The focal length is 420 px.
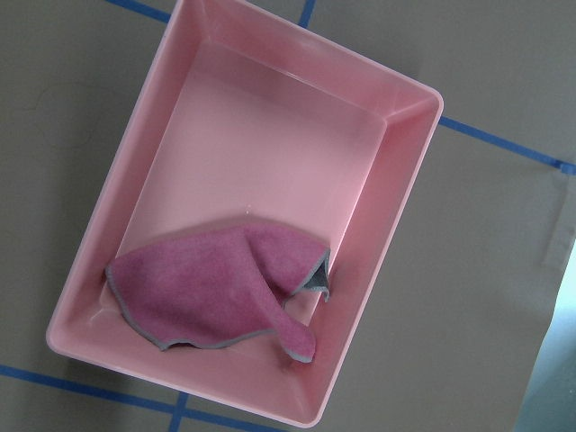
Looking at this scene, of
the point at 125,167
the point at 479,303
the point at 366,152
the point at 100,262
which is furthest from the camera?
the point at 479,303

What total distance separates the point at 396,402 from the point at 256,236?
0.865 ft

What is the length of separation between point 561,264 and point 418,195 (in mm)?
207

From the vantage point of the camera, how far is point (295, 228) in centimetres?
46.2

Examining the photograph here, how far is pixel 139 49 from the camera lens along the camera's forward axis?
0.428m

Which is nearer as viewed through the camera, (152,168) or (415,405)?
(152,168)

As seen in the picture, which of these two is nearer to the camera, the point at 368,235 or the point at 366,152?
the point at 368,235

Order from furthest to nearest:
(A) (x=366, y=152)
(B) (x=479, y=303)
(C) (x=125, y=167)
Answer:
(B) (x=479, y=303) → (A) (x=366, y=152) → (C) (x=125, y=167)

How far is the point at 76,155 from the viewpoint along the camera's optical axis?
0.427 metres

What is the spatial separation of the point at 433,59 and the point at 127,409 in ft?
1.692

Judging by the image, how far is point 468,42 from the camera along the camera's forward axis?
47.8 centimetres

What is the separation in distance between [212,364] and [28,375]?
0.647ft

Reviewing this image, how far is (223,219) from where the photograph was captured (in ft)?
1.480

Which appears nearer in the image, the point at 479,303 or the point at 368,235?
the point at 368,235

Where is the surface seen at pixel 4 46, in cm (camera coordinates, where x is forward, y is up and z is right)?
(41.0, 16.7, -28.3)

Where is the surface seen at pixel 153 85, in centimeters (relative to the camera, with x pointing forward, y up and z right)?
(34.5, 10.8, -11.2)

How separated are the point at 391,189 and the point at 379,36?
0.185 meters

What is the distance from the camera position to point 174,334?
0.427 meters

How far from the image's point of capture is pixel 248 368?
0.437 metres

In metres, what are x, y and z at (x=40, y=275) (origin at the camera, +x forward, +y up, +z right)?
(0.429, -0.063, -0.256)

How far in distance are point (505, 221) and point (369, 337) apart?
0.214 m

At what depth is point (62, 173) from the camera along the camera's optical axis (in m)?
0.426

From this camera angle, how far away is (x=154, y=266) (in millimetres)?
424
